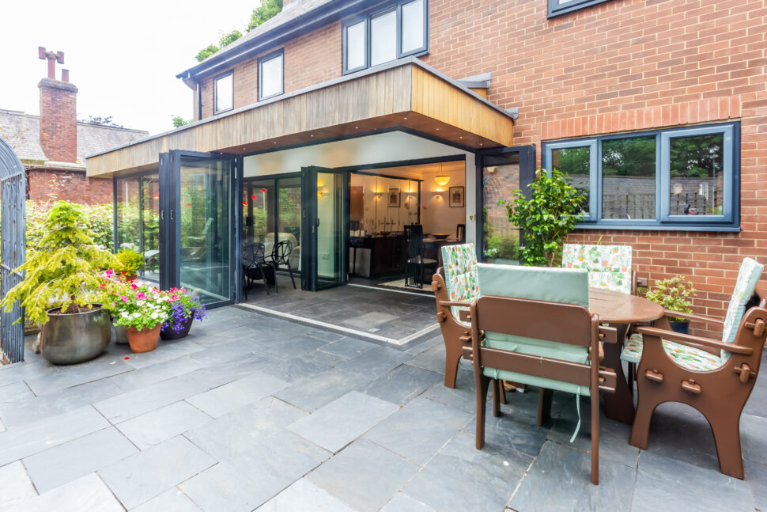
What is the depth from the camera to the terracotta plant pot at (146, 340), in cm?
361.9
